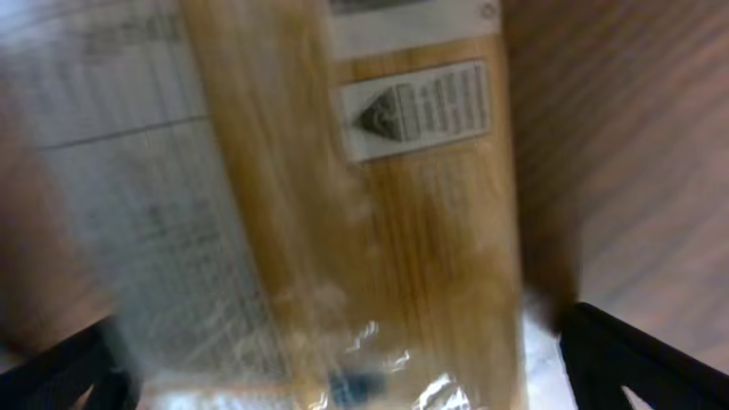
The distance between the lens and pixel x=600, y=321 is 0.080 m.
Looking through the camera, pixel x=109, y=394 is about 0.081 m away.
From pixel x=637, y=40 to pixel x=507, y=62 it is 0.026 m.
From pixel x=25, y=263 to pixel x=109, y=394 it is 0.044 m.
